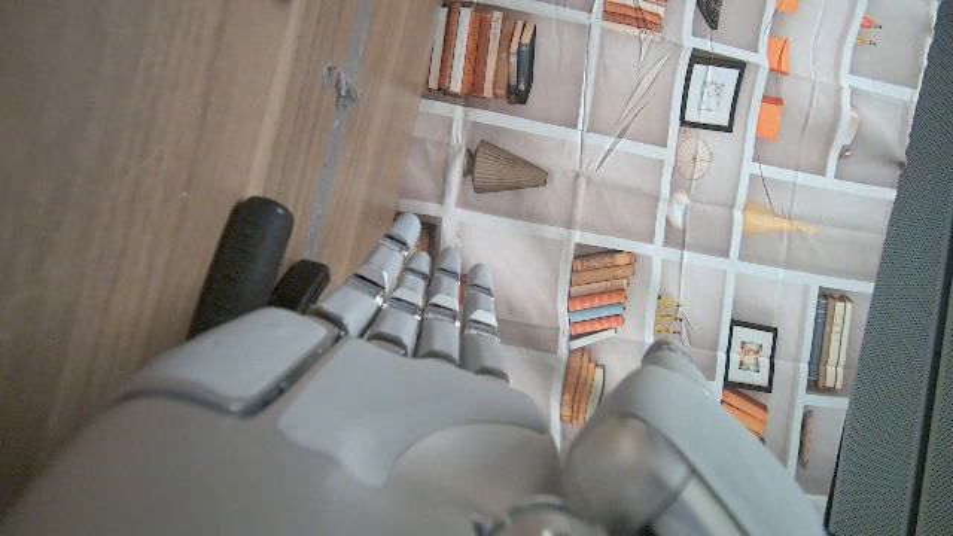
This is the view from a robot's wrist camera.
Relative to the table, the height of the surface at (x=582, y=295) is 0.314 m.
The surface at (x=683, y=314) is 0.490 m above the table.
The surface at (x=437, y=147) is 0.039 m above the table.
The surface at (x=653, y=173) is 0.385 m above the table.
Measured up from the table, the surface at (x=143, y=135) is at 0.000 m.
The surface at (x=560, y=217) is 0.250 m above the table.
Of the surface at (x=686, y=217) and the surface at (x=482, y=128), the surface at (x=482, y=128) is lower.
